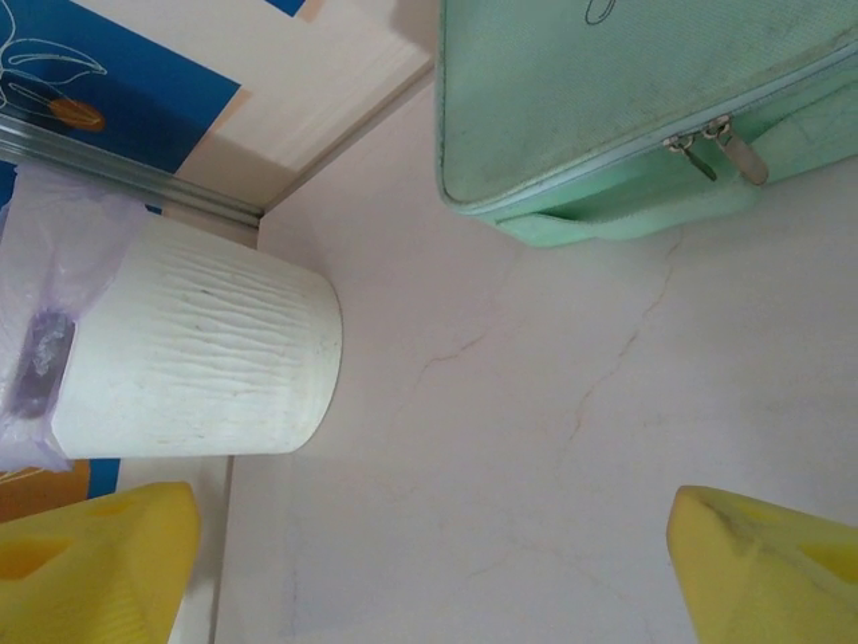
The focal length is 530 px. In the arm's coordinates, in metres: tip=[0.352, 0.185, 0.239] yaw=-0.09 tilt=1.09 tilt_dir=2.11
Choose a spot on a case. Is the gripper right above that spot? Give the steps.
Case: pixel (629, 108)
Where the gripper would land: (807, 505)
Offset right in the image ≈ -0.014 m
Offset up in the image ≈ 0.175 m
Image right, in the arm's axes = (cos(yaw), sin(yaw)) = (cos(-0.09), sin(-0.09)) = (0.996, -0.090)
Image up, in the arm's axes = (-sin(yaw), cos(yaw)) = (0.090, 0.996)
Move = offset right × image right + offset up × image up = -0.014 × (0.996, -0.090) + 0.175 × (0.090, 0.996) = (0.002, 0.176) m
Target = tip + move = (0.352, 0.185) + (0.002, 0.176) = (0.354, 0.361) m
Length of the move = √(0.002² + 0.176²) = 0.176 m
Lined up (within 0.02 m)? 0.176 ≥ 0.02, so no
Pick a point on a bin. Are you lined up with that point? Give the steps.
Bin: pixel (200, 356)
Where the gripper would land: (807, 505)
Offset right in the image ≈ -0.388 m
Offset up in the image ≈ 0.121 m
Image right, in the arm's axes = (cos(yaw), sin(yaw)) = (cos(-0.09), sin(-0.09)) = (0.996, -0.090)
Image up, in the arm's axes = (-sin(yaw), cos(yaw)) = (0.090, 0.996)
Move = offset right × image right + offset up × image up = -0.388 × (0.996, -0.090) + 0.121 × (0.090, 0.996) = (-0.376, 0.155) m
Target = tip + move = (0.352, 0.185) + (-0.376, 0.155) = (-0.024, 0.340) m
Length of the move = √((-0.376)² + 0.155²) = 0.407 m
Lined up (within 0.02 m)? 0.407 ≥ 0.02, so no
